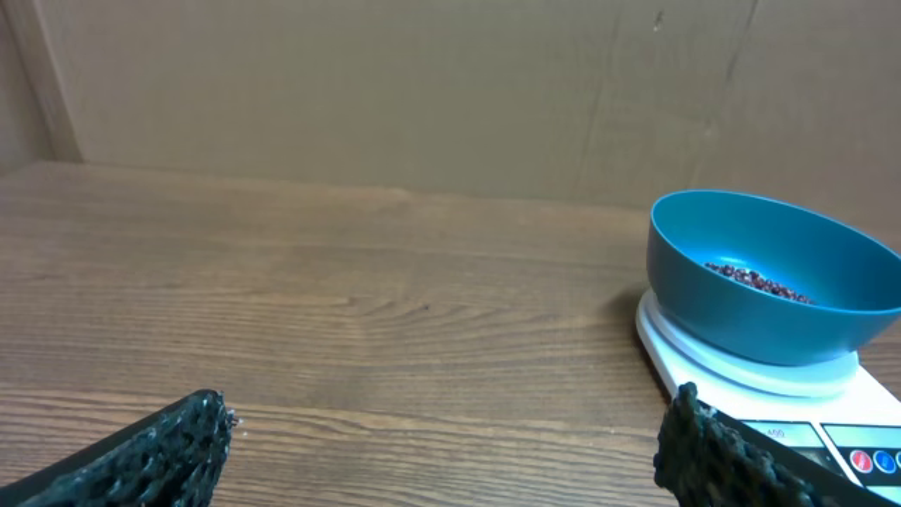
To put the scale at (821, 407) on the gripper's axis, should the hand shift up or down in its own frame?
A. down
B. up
A
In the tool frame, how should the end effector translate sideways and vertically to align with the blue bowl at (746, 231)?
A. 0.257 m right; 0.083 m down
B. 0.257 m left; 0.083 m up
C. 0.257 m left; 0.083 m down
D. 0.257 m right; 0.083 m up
A
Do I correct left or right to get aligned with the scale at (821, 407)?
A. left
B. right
B
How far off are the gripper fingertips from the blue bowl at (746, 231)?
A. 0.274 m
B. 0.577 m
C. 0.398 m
C
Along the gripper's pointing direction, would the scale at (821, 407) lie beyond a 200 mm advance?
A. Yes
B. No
B
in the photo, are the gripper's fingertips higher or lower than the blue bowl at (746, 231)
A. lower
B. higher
A
